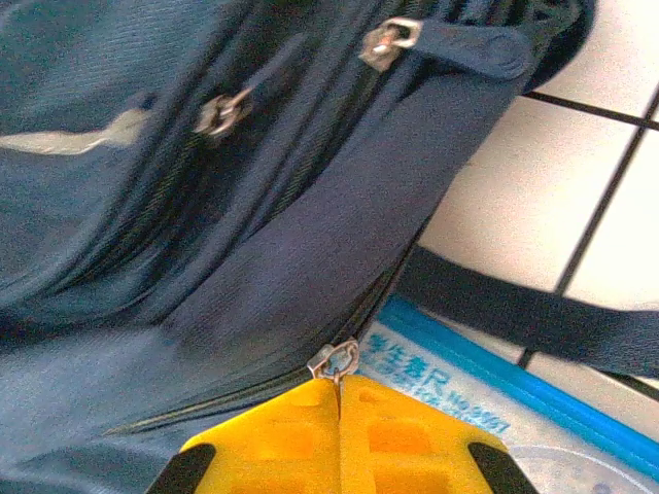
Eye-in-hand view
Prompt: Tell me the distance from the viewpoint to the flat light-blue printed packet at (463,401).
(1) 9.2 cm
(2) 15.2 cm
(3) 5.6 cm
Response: (2) 15.2 cm

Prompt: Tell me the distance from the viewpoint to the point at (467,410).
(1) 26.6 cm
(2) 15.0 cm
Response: (2) 15.0 cm

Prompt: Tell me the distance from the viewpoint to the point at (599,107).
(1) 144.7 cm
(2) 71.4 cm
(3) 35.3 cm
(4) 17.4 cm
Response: (4) 17.4 cm

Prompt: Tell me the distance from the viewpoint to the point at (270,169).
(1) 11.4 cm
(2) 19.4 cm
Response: (1) 11.4 cm

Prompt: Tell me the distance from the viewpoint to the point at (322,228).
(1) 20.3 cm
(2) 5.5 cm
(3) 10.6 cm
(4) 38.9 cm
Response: (3) 10.6 cm

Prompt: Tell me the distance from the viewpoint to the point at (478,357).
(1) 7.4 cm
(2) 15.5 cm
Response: (2) 15.5 cm

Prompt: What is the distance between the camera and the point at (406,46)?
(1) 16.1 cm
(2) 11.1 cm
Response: (2) 11.1 cm

